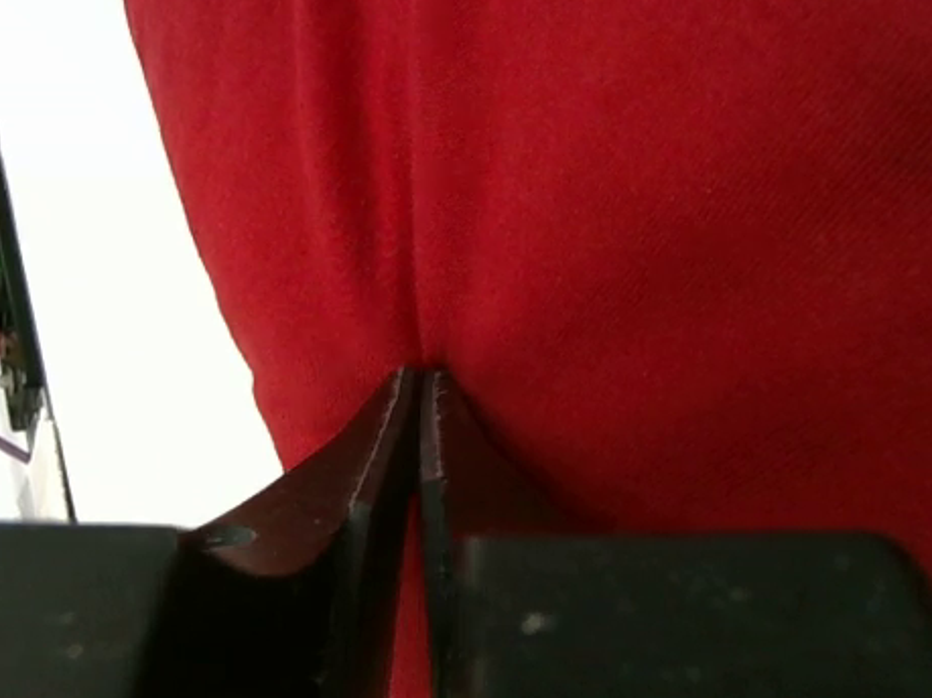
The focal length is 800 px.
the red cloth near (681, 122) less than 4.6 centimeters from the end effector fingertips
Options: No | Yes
No
